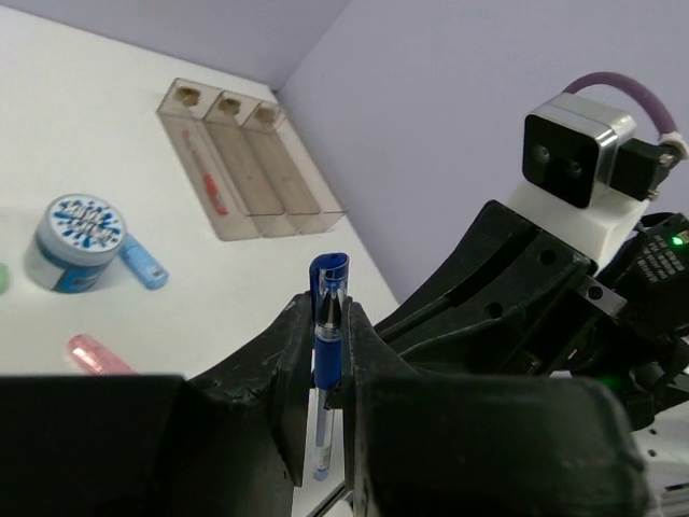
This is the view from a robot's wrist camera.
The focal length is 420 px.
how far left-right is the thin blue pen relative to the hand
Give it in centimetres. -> 0.1 cm to the right
